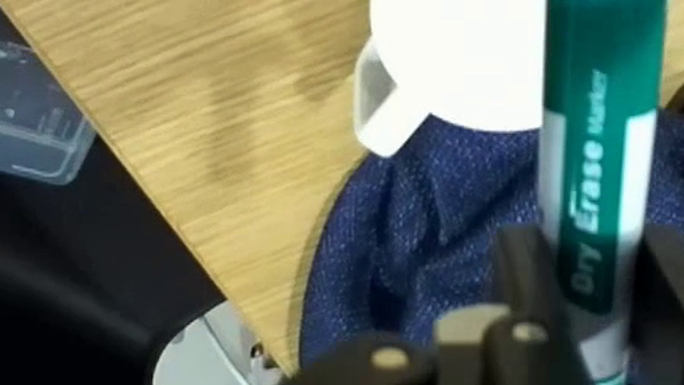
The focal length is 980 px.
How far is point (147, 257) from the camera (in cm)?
79.2
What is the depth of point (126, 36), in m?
0.380
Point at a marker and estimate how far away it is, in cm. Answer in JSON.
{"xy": [604, 141], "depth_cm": 14.5}
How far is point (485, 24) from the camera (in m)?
0.296
